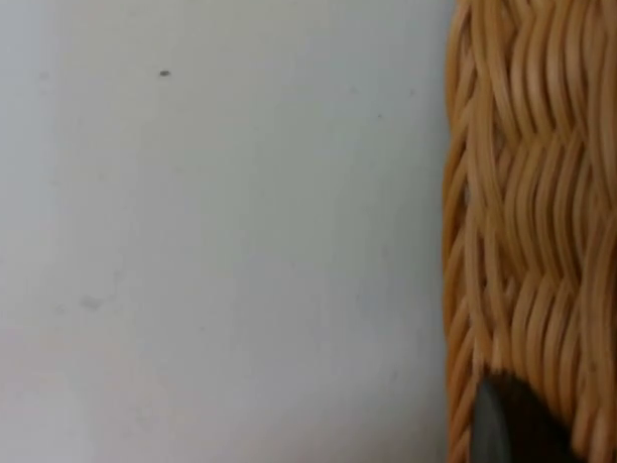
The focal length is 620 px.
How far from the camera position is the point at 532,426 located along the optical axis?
9.3cm

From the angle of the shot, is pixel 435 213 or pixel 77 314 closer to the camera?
pixel 77 314

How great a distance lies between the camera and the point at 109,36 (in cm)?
14.6

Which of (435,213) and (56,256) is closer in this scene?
(56,256)

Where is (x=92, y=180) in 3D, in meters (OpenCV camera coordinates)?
(-0.050, -0.012, 0.145)

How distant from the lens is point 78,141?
5.65 inches

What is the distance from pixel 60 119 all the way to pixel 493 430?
0.11 meters

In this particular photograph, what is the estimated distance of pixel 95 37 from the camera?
14.5 centimetres

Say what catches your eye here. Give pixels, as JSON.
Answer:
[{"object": "woven wall", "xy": [535, 211]}]

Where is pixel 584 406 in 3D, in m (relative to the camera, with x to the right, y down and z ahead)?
(0.048, 0.030, 0.107)

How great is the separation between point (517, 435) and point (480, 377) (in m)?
0.05

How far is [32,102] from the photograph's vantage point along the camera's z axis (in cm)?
13.9

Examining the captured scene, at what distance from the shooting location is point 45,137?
0.461 ft

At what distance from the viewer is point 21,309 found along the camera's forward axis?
13.5cm

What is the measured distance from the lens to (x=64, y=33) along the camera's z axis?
0.14m

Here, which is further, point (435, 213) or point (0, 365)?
point (435, 213)

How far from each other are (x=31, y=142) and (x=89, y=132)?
0.01 metres
